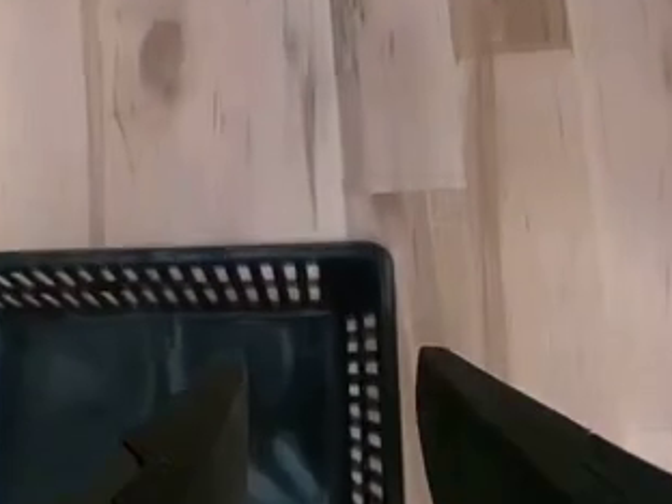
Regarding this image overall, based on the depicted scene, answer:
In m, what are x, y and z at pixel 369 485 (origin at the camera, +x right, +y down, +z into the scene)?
(0.010, 0.072, 0.216)

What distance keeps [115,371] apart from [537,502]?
20.1 cm

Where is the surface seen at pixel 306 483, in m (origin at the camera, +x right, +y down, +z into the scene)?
(-0.010, 0.080, 0.239)

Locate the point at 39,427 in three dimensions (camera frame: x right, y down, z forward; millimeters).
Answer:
(-105, 63, 240)

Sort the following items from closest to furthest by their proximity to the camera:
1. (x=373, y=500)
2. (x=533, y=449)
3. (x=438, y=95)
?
1. (x=533, y=449)
2. (x=373, y=500)
3. (x=438, y=95)

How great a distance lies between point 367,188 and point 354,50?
2.11 inches

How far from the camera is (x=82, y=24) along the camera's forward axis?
26.5cm

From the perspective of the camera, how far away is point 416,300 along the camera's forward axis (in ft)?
0.822

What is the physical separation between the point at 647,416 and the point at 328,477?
0.362 feet

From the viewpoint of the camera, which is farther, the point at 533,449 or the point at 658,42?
the point at 658,42

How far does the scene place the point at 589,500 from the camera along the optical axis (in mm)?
64

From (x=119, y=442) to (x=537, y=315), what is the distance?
15.3 cm

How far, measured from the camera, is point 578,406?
246mm

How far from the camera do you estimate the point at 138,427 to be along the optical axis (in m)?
0.241

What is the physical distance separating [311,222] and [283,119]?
1.60 inches

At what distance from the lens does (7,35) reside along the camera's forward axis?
10.40 inches

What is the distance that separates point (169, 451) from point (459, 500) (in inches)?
1.54

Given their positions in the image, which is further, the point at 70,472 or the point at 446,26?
the point at 446,26

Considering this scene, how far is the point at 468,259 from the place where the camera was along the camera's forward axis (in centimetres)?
25.3

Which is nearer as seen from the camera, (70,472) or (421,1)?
(70,472)

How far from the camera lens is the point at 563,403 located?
0.807 feet

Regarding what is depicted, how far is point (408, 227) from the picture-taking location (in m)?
0.255

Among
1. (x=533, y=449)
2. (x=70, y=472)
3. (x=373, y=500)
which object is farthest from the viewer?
(x=70, y=472)
